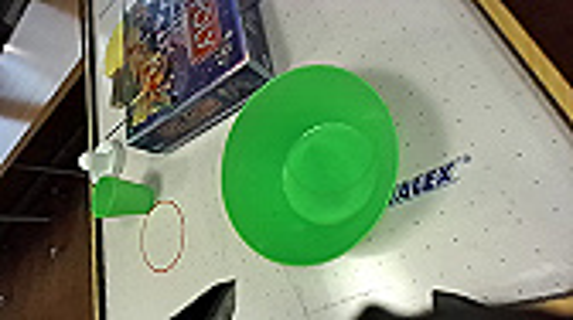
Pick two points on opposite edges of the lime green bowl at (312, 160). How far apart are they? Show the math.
Actual span: about 20.0 cm
Opposite edges: (266, 252), (355, 76)
Apparent span = sqrt((355 - 266)^2 + (252 - 76)^2) = 197 px
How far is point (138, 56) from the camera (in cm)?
52.2
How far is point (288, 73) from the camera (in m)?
0.336
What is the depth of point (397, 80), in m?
0.329
